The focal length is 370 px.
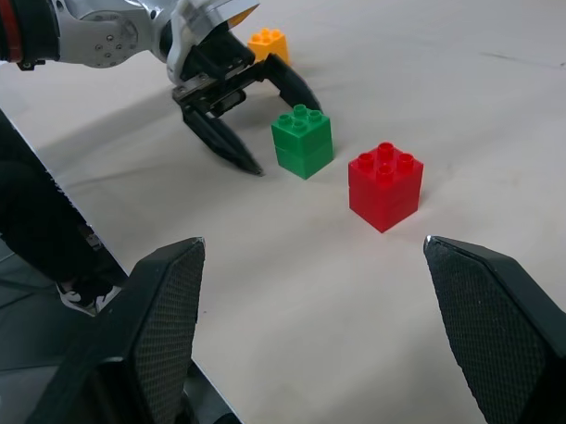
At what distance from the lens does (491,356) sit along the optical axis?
0.07 m

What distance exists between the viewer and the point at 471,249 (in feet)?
0.27

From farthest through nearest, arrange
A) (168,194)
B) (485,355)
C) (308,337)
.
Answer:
(168,194) → (308,337) → (485,355)

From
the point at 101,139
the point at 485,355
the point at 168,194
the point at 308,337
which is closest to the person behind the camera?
the point at 485,355

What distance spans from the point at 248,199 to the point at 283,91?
4.34 inches

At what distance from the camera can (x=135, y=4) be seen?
0.27 meters

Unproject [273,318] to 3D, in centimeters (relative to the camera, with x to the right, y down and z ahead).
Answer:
(-0.5, 5.1, 18.0)

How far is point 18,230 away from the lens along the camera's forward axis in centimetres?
84.8

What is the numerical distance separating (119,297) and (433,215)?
0.19 m

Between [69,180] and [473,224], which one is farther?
[69,180]

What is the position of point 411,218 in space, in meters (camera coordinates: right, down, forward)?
(0.074, 0.004, 0.214)

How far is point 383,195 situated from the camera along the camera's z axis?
0.643 ft

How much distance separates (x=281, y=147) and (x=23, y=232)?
2.811 feet

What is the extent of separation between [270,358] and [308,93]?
211mm

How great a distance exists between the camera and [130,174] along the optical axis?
29.7cm

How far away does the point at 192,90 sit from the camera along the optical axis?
0.868 feet

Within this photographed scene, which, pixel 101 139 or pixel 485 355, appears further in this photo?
pixel 101 139

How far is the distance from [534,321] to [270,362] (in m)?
0.12

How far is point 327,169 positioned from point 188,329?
192mm

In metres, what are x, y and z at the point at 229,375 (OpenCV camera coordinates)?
(-0.024, 0.073, 0.164)

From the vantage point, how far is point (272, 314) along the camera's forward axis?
18.1cm

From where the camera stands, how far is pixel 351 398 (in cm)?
14.7

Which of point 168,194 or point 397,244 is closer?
point 397,244
